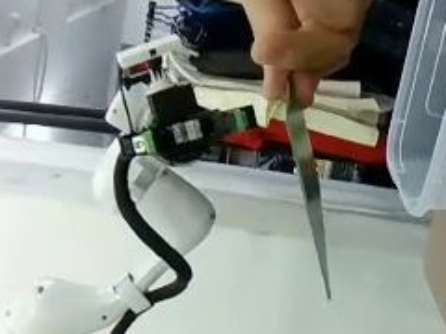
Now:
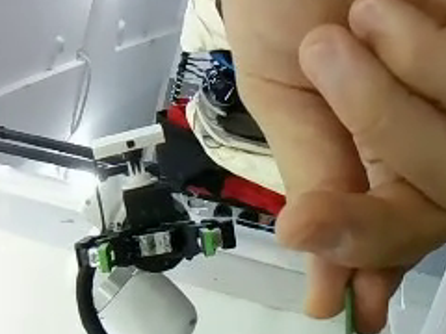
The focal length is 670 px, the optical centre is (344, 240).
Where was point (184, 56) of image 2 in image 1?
[152, 6]
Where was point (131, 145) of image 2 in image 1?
[152, 53]
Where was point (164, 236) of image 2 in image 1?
[194, 124]
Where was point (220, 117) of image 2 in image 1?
[193, 58]
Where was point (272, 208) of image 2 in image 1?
[248, 142]
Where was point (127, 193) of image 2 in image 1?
[151, 97]
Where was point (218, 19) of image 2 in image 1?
out of view
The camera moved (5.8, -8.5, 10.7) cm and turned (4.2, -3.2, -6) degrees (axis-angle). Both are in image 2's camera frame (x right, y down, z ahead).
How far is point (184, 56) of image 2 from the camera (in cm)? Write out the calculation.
Match in image 1: (152, 6)
Lens distortion: too large to triangulate
Estimated depth ≈ 185.5 cm
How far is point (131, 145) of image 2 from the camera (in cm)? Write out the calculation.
Match in image 1: (152, 53)
Lens distortion: too large to triangulate
Estimated depth ≈ 65.9 cm
